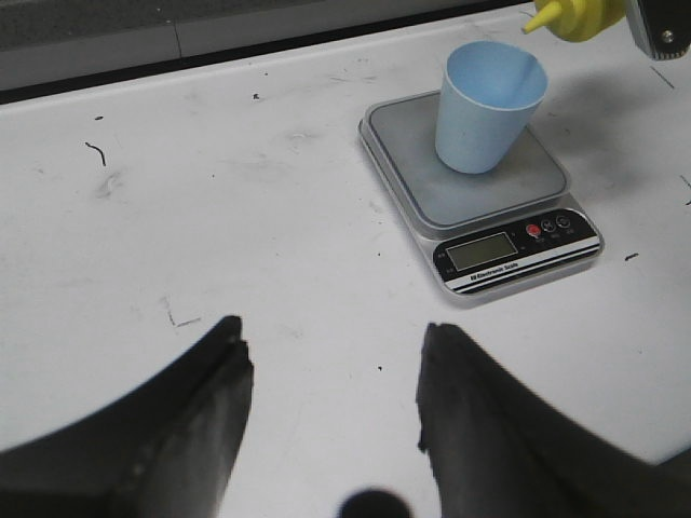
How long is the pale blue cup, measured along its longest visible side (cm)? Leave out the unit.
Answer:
10.0
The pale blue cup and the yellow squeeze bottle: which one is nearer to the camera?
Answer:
yellow squeeze bottle
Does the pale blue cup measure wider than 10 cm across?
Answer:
no
